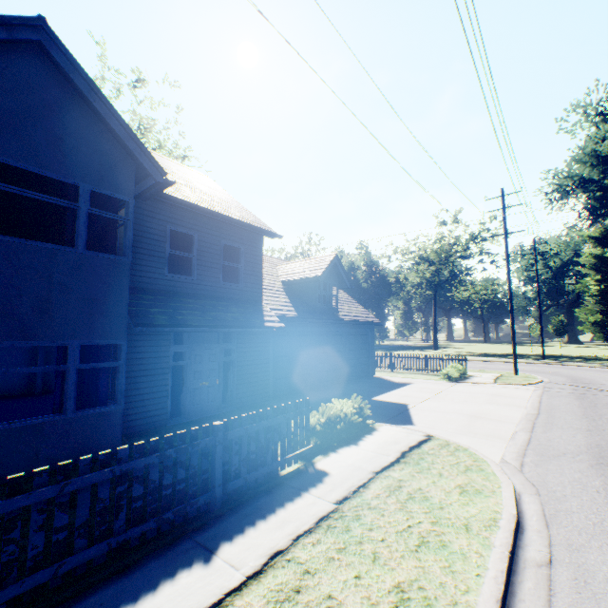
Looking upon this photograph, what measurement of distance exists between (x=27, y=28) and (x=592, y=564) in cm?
1222

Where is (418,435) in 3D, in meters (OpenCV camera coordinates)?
(2.90, 3.33, 7.70)

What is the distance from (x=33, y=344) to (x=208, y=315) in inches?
164

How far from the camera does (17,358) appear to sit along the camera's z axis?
13930mm

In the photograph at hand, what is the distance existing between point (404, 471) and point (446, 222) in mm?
46281

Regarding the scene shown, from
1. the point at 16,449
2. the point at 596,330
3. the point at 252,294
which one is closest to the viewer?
the point at 16,449

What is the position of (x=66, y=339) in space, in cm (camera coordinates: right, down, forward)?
(-500, 75, 639)

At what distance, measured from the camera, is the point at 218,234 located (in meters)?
11.0

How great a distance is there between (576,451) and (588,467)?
954mm

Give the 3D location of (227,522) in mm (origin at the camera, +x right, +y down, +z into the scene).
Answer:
(-1050, 3008, 4176)

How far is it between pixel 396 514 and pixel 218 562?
8.06 ft

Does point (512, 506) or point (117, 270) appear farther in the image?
point (117, 270)

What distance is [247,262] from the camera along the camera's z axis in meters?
11.9

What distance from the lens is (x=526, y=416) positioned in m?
9.66

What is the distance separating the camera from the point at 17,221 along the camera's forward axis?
10.8 meters

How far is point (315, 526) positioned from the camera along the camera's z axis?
4070 millimetres

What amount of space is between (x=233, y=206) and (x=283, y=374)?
24.8 feet

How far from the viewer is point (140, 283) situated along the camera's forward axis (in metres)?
8.73

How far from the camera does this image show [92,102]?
661 centimetres

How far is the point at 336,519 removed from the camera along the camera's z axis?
4.23 meters

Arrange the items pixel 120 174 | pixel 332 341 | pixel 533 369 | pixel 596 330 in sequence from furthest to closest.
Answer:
pixel 596 330, pixel 533 369, pixel 332 341, pixel 120 174

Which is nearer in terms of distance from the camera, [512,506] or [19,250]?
[512,506]
